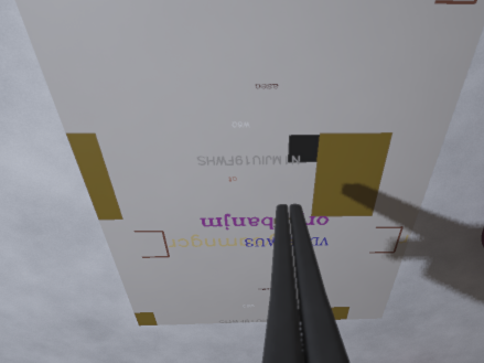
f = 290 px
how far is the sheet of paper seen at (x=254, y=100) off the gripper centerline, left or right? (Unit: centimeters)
left: 1.6 cm
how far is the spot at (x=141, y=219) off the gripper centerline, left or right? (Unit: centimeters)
left: 9.1 cm
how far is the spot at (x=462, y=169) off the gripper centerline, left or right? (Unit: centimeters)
right: 11.1 cm
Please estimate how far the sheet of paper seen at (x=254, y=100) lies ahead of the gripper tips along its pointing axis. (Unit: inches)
1.8 in
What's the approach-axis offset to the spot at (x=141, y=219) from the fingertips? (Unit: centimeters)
4.3 cm
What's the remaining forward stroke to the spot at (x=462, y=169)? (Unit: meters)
0.046 m
